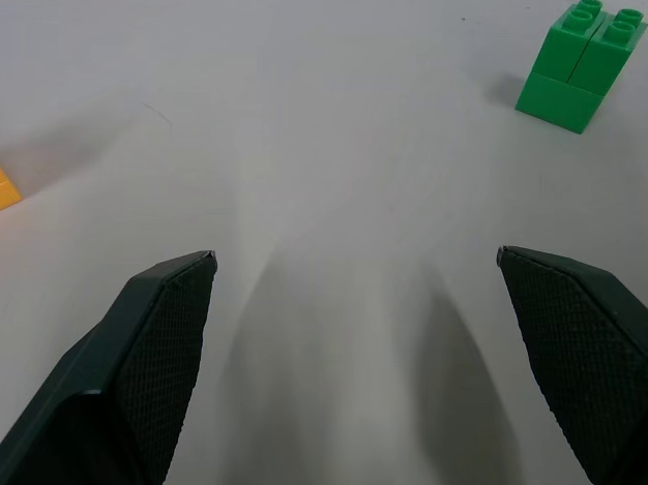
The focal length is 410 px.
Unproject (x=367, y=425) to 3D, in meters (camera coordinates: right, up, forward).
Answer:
(0.011, -0.045, 0.100)

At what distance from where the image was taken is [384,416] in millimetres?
102

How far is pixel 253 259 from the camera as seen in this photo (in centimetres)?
13.1

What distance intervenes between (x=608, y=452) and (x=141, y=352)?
0.074m

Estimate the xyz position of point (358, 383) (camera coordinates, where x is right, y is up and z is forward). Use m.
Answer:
(0.009, -0.037, 0.107)

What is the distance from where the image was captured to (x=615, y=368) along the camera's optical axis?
62mm

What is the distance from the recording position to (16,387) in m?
0.104

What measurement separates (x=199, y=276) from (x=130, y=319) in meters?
0.026

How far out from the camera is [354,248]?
134mm

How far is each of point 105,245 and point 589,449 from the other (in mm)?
139

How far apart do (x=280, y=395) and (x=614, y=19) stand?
19.1 cm

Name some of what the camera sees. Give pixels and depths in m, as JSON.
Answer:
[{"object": "green cube", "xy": [581, 63], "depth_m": 0.163}]

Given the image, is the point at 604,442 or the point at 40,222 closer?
the point at 604,442

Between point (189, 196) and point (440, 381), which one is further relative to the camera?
point (189, 196)

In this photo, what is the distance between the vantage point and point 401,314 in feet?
0.390

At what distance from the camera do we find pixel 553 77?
0.172 m

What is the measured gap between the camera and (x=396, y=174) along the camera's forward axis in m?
0.158

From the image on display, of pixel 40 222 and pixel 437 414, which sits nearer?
pixel 437 414
